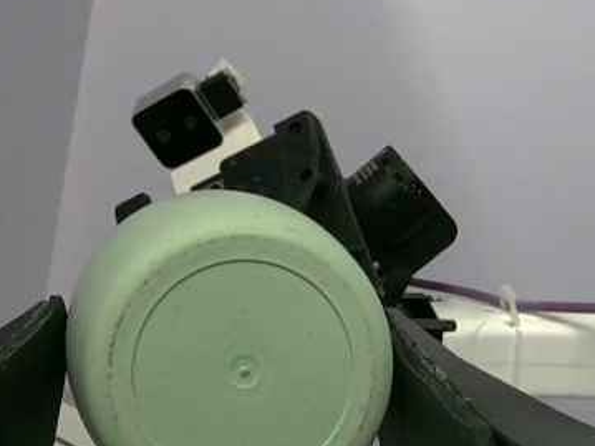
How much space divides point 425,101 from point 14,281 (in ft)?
1.968

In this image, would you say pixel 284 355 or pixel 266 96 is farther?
pixel 266 96

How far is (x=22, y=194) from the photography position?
0.845 meters

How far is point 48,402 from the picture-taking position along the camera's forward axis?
127mm

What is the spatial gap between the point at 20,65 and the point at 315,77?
362 millimetres

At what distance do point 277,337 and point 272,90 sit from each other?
740 mm

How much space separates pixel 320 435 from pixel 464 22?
71.6cm

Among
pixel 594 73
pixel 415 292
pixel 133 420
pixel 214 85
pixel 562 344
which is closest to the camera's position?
pixel 133 420

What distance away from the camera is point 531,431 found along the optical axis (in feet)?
0.263

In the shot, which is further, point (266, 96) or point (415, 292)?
point (266, 96)

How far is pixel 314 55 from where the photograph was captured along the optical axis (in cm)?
80.3

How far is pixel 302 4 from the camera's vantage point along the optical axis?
2.619 feet

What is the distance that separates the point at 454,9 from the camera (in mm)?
751

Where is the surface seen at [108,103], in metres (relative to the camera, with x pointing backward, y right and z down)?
(-0.893, -0.264, -0.166)

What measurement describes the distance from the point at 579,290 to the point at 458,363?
2.334 feet

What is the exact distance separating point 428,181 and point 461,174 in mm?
39

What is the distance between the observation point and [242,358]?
10.6 cm

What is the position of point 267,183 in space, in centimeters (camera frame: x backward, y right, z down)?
(-33.0, -1.6, -2.0)

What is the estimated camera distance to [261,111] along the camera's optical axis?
832mm

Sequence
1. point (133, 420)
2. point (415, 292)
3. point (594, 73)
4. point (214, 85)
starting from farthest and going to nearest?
point (594, 73) > point (415, 292) > point (214, 85) > point (133, 420)

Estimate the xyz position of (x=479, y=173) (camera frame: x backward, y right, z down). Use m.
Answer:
(-0.768, 0.209, -0.057)

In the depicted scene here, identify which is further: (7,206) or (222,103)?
(7,206)

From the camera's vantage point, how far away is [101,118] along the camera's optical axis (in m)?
0.899
